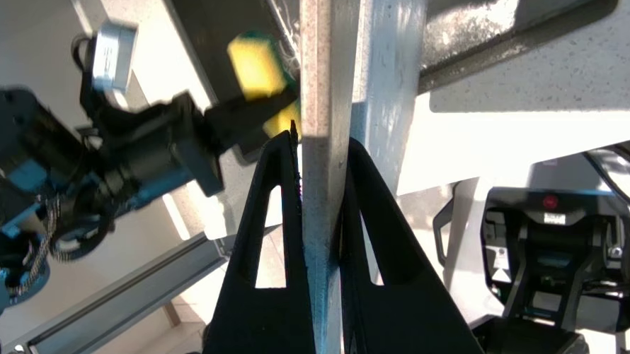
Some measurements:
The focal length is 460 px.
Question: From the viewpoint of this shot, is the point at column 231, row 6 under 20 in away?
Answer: No.

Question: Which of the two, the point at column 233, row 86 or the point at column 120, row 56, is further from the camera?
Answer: The point at column 233, row 86.

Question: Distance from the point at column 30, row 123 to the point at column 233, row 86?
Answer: 19 in.

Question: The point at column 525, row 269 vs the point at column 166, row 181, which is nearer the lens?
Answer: The point at column 166, row 181.

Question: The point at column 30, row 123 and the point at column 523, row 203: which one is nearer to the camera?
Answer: The point at column 30, row 123.

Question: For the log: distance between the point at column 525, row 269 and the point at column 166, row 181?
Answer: 40 in.

